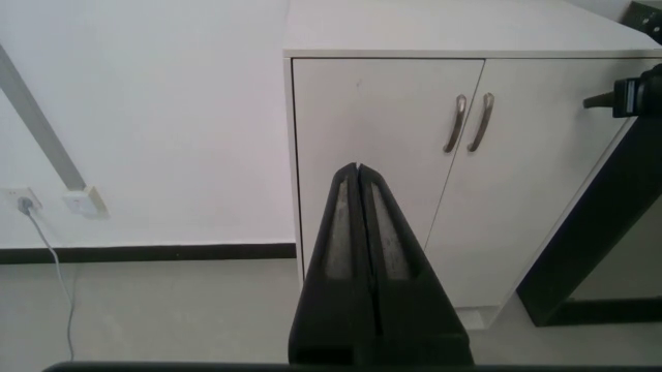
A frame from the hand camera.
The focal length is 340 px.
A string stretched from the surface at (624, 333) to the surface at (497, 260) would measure 55.7 cm.
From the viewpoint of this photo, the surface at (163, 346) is 81.1 cm away.
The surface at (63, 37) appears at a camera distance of 57.8 cm.
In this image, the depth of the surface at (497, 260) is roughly 64.7 cm.
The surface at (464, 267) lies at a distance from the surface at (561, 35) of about 41.8 cm.
